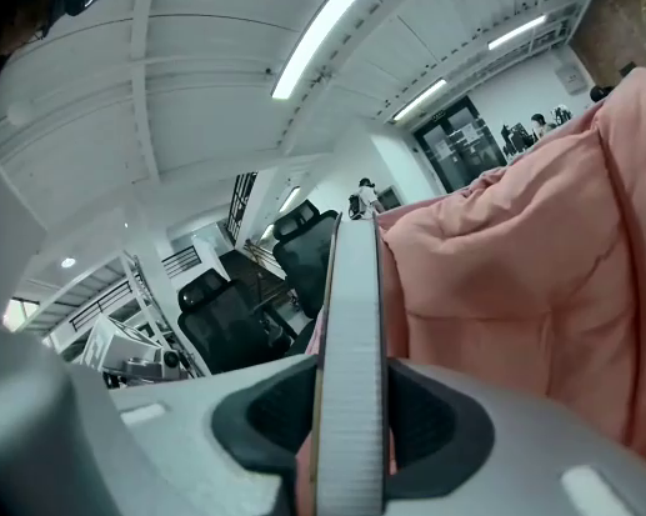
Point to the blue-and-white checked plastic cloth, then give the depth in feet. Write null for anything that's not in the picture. null
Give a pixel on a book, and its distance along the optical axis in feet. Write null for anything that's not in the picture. (351, 356), 0.3 ft
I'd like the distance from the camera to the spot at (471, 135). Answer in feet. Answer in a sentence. It's roughly 9.6 ft from the lens.
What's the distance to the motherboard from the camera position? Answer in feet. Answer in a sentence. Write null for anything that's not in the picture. null
